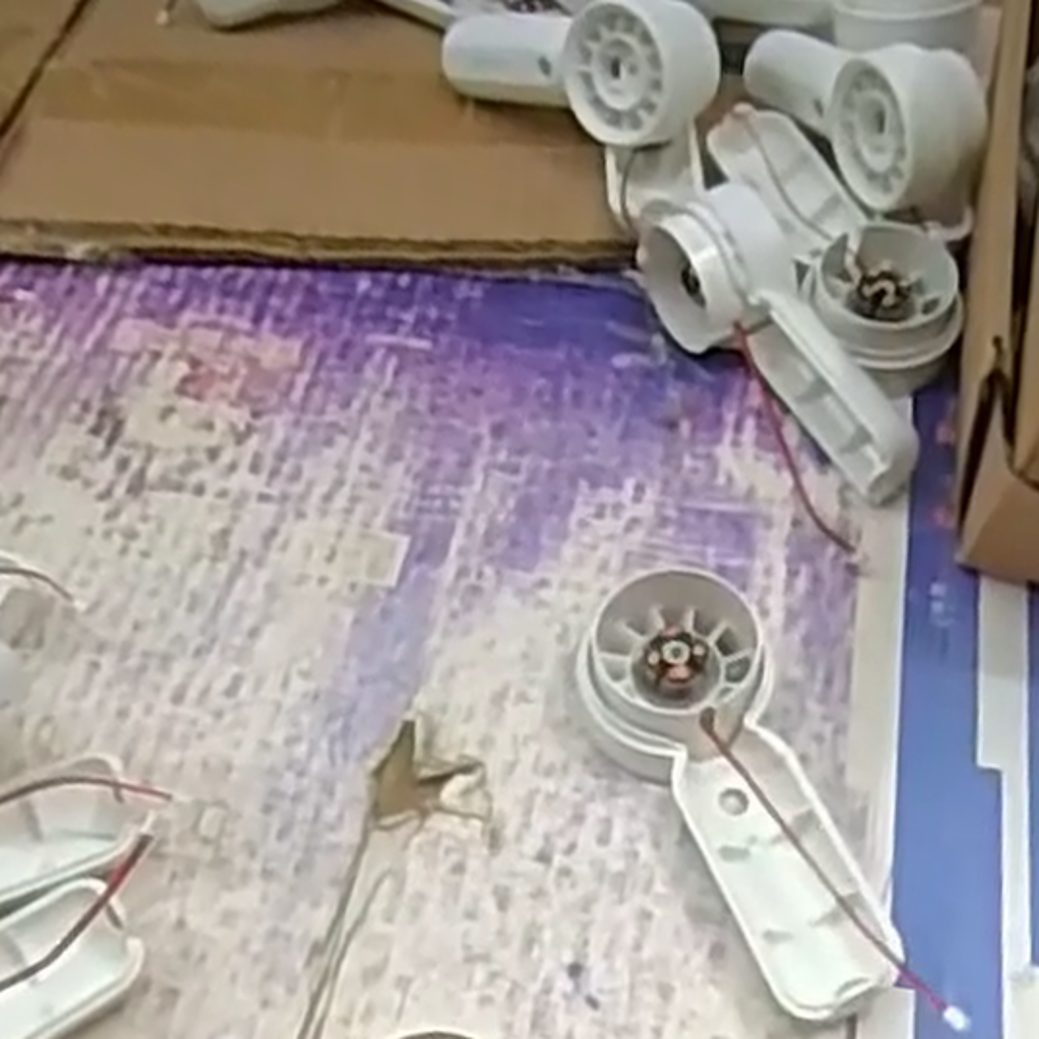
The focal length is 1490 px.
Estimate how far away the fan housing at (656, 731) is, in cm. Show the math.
Endpoints: (630, 576), (824, 1021)
True span ≈ 11.4 cm
Apparent span = sqrt((824 - 630)^2 + (1021 - 576)^2) = 485 px
Distance = focal length * true span / apparent span = 1490 * 11.4 / 485 = 35.0 cm
